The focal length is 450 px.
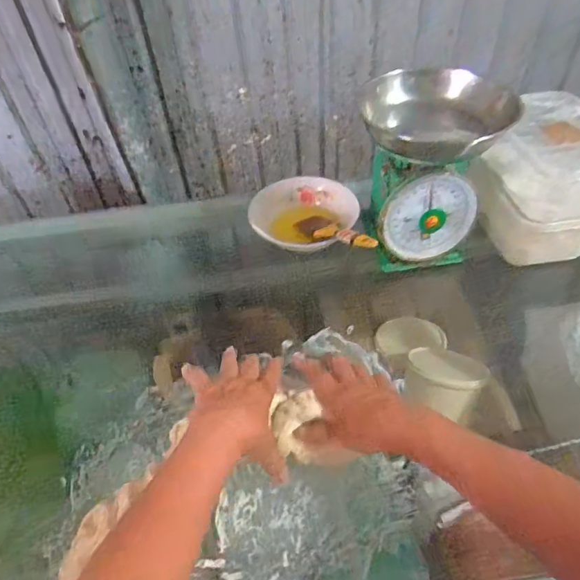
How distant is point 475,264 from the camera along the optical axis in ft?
4.017

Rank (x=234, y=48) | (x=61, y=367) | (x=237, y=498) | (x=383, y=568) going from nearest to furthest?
(x=383, y=568) → (x=237, y=498) → (x=234, y=48) → (x=61, y=367)

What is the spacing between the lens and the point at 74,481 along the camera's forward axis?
49.4 centimetres

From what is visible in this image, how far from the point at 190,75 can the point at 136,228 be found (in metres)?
0.398

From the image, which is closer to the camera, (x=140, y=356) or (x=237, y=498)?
(x=237, y=498)

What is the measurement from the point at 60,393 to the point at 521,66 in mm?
1362

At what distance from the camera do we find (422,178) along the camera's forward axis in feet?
1.975

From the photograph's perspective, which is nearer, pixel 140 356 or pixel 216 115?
pixel 216 115

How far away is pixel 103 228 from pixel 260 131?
45.2cm

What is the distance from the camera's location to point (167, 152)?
0.990 metres

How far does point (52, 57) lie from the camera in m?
0.835

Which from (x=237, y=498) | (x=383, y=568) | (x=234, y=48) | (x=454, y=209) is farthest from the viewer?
(x=234, y=48)

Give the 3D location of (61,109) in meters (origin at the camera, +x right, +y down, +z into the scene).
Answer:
(-0.448, -0.354, 0.894)

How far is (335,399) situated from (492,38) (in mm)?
915

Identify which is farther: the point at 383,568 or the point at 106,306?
the point at 106,306

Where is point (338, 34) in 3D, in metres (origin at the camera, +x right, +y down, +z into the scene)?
(0.095, -0.499, 0.889)

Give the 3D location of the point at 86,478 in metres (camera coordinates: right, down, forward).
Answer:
(-0.225, 0.208, 0.500)

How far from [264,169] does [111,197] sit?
35.8cm

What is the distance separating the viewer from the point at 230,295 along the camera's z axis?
1.247 meters

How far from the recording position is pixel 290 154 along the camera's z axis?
1.056m

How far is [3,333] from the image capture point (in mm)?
1154

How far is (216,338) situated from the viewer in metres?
1.262

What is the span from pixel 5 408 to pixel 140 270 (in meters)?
0.496
